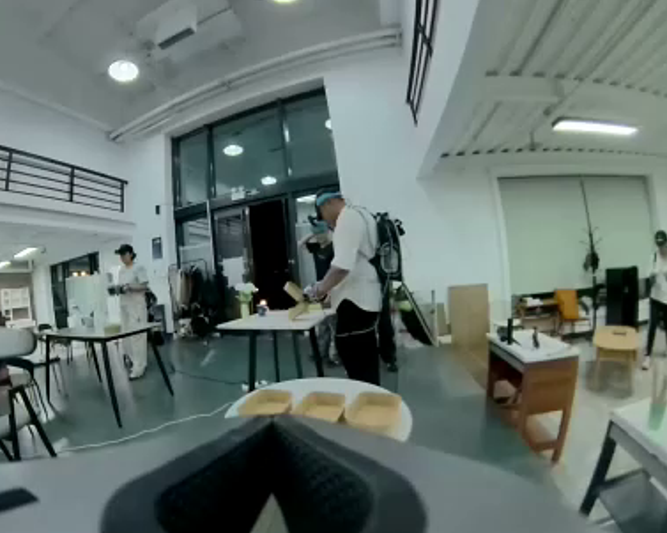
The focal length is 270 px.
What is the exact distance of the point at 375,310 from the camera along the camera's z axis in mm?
1552

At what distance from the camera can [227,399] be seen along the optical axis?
6.766 feet

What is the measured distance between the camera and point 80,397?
1.760 m

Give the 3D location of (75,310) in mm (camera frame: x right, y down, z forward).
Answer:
(-6232, 1043, 4591)

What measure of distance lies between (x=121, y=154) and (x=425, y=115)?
609.3 cm

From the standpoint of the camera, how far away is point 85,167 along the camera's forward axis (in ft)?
12.183

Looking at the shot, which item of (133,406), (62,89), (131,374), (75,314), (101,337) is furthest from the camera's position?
(75,314)

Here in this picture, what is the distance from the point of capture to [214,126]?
4861 mm

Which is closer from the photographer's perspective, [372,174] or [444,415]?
[444,415]

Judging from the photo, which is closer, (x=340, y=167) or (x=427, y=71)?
(x=427, y=71)

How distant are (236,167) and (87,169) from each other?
305.5 centimetres

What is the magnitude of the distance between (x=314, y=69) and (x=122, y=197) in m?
4.731

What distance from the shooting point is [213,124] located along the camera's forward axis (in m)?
4.835

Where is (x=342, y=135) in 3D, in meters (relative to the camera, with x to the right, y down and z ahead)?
(0.196, -2.121, 4.172)

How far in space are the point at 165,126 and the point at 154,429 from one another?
5.638 metres

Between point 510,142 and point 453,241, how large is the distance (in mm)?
1648

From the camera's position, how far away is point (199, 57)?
3856 millimetres

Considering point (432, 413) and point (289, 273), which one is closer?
point (432, 413)

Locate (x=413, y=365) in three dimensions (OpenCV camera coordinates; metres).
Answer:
(0.868, 1.034, 2.754)

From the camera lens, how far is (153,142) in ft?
15.201

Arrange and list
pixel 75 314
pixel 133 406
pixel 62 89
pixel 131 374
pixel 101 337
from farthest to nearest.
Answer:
pixel 75 314 > pixel 62 89 > pixel 131 374 > pixel 133 406 > pixel 101 337

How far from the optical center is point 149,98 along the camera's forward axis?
170.75 inches

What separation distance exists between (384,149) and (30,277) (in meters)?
10.273
